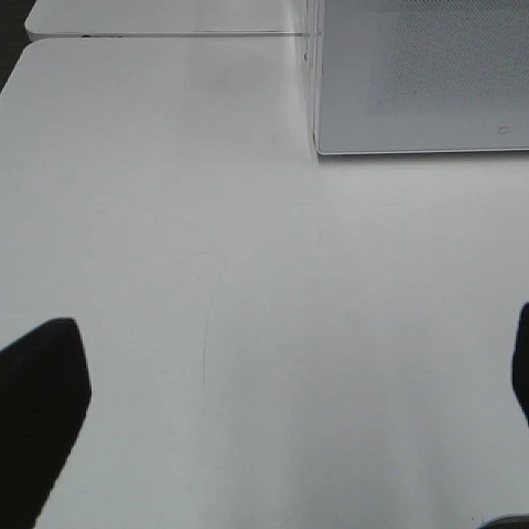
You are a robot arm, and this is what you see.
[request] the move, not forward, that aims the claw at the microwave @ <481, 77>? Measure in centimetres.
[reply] To line the gripper up with the microwave @ <481, 77>, it should move 16.0 cm right and 3.6 cm up.
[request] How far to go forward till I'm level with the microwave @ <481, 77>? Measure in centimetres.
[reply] The forward offset of the microwave @ <481, 77> from the gripper's fingertips along the tool axis is 38.8 cm.
